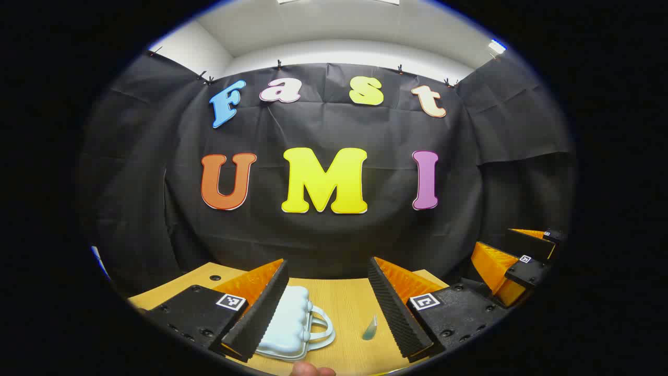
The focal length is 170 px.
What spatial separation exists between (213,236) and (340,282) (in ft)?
2.08

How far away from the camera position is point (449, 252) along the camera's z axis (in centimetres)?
63.6

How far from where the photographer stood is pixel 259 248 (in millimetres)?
640

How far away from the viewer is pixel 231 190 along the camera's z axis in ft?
2.13

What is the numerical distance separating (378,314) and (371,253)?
31.5 centimetres

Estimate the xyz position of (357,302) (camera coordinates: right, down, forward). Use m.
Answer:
(0.090, 0.439, 0.456)

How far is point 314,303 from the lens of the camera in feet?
1.50

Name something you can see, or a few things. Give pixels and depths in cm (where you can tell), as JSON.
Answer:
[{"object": "pale blue case", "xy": [285, 324]}, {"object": "small clear tube", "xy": [371, 328]}, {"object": "bench", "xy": [344, 307], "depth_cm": 42.8}]

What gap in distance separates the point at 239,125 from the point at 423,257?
3.755 feet

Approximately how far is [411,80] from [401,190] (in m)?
0.77

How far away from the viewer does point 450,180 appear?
65.2cm

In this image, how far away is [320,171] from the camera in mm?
658

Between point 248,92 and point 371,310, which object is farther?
point 248,92

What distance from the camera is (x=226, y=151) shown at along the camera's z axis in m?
0.65

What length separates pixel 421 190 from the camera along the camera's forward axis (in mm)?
662

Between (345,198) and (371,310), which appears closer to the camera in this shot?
(371,310)

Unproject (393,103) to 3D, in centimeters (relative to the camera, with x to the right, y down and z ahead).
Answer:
(31.0, -49.9, 69.1)
